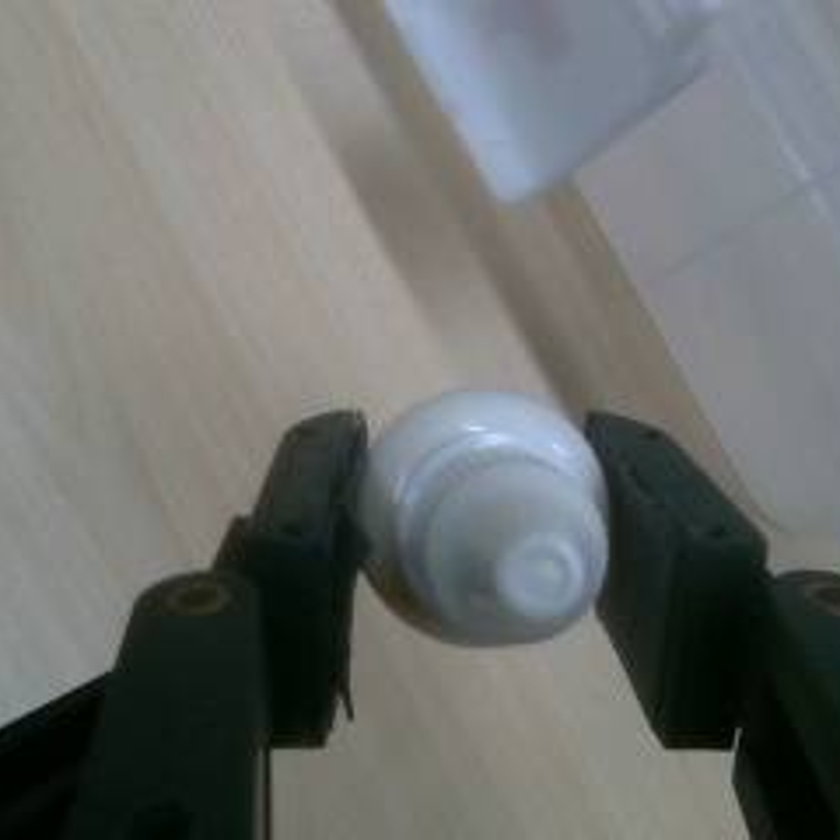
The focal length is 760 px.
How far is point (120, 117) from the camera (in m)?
0.208
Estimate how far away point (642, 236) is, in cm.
21.7
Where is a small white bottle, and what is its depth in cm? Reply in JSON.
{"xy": [484, 481], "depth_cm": 7.8}
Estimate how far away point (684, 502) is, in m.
0.080
